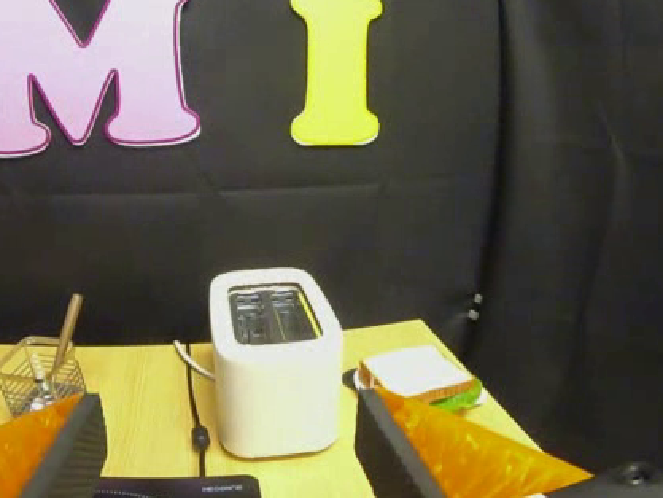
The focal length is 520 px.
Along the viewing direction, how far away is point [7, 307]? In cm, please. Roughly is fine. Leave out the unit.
78
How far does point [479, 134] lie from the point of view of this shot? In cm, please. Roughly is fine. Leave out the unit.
97
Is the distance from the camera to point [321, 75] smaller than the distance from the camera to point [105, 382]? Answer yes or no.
no
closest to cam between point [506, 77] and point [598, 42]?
point [598, 42]
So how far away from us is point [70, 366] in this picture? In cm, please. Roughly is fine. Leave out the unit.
56
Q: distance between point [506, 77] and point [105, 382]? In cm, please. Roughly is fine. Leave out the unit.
95
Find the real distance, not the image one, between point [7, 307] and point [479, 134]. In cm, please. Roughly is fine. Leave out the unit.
97
